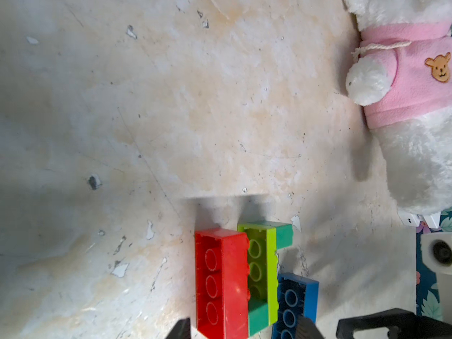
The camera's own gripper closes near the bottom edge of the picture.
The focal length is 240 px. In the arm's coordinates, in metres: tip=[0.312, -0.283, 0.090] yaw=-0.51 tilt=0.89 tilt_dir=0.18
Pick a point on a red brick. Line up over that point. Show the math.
Red brick: at (222, 285)
Where the gripper would land: (163, 285)
Error right in the image ≈ 0.022 m
Error up in the image ≈ 0.001 m
Image right, in the arm's axes = (cos(yaw), sin(yaw)) = (cos(-0.51), sin(-0.51)) = (0.873, -0.488)
Image up, in the arm's axes = (-sin(yaw), cos(yaw)) = (0.488, 0.873)
Move = error right * image right + error up * image up = 0.022 * (0.873, -0.488) + 0.001 * (0.488, 0.873) = (0.020, -0.010) m
New position = tip + move = (0.312, -0.283) + (0.020, -0.010) = (0.332, -0.293) m
Distance to move = sqrt(0.020^2 + (-0.010)^2) = 0.022 m
Lined up already (within 0.02 m)? 0.022 >= 0.02, so no
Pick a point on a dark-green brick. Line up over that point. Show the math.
Dark-green brick: at (258, 313)
Where the gripper would land: (163, 285)
Error right in the image ≈ 0.053 m
Error up in the image ≈ -0.022 m
Image right, in the arm's axes = (cos(yaw), sin(yaw)) = (cos(-0.51), sin(-0.51)) = (0.873, -0.488)
Image up, in the arm's axes = (-sin(yaw), cos(yaw)) = (0.488, 0.873)
Move = error right * image right + error up * image up = 0.053 * (0.873, -0.488) + (-0.022) * (0.488, 0.873) = (0.036, -0.045) m
New position = tip + move = (0.312, -0.283) + (0.036, -0.045) = (0.348, -0.328) m
Distance to move = sqrt(0.036^2 + (-0.045)^2) = 0.058 m
Lined up already (within 0.02 m)? 0.058 >= 0.02, so no
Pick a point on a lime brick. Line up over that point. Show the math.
Lime brick: at (262, 266)
Where the gripper would land: (163, 285)
Error right in the image ≈ 0.061 m
Error up in the image ≈ 0.006 m
Image right, in the arm's axes = (cos(yaw), sin(yaw)) = (cos(-0.51), sin(-0.51)) = (0.873, -0.488)
Image up, in the arm's axes = (-sin(yaw), cos(yaw)) = (0.488, 0.873)
Move = error right * image right + error up * image up = 0.061 * (0.873, -0.488) + 0.006 * (0.488, 0.873) = (0.056, -0.025) m
New position = tip + move = (0.312, -0.283) + (0.056, -0.025) = (0.368, -0.308) m
Distance to move = sqrt(0.056^2 + (-0.025)^2) = 0.061 m
Lined up already (within 0.02 m)? 0.061 >= 0.02, so no
